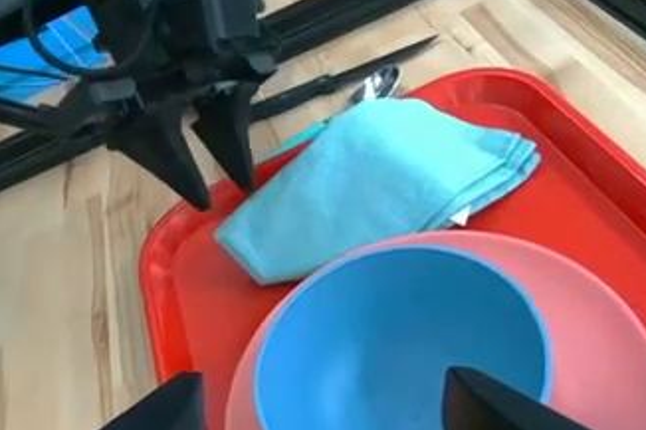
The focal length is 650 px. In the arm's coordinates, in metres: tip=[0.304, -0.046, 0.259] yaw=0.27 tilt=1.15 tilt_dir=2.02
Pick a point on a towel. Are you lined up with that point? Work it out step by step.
Towel: pixel (401, 167)
Where the gripper would land if lowered straight down: below the image
Offset right in the image: about 0.015 m
Offset up in the image: about 0.323 m
Image right, in the arm's axes = (cos(yaw), sin(yaw)) = (cos(0.27), sin(0.27)) = (0.964, 0.267)
Image up, in the arm's axes = (-sin(yaw), cos(yaw)) = (-0.267, 0.964)
Move = offset right * image right + offset up * image up = 0.015 * (0.964, 0.267) + 0.323 * (-0.267, 0.964) = (-0.072, 0.315) m
New position = tip + move = (0.304, -0.046) + (-0.072, 0.315) = (0.232, 0.269) m
Length of the move = sqrt((-0.072)^2 + 0.315^2) = 0.323 m
Lined up (within 0.02 m)? 0.323 >= 0.02, so no
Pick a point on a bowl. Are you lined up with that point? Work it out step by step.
Bowl: pixel (405, 312)
Where the gripper would land if lowered straight down: below the image
Offset right in the image: about -0.003 m
Offset up in the image: about 0.190 m
Image right, in the arm's axes = (cos(yaw), sin(yaw)) = (cos(0.27), sin(0.27)) = (0.964, 0.267)
Image up, in the arm's axes = (-sin(yaw), cos(yaw)) = (-0.267, 0.964)
Move = offset right * image right + offset up * image up = -0.003 * (0.964, 0.267) + 0.190 * (-0.267, 0.964) = (-0.054, 0.182) m
New position = tip + move = (0.304, -0.046) + (-0.054, 0.182) = (0.250, 0.136) m
Length of the move = sqrt((-0.054)^2 + 0.182^2) = 0.190 m
Lined up (within 0.02 m)? 0.190 >= 0.02, so no
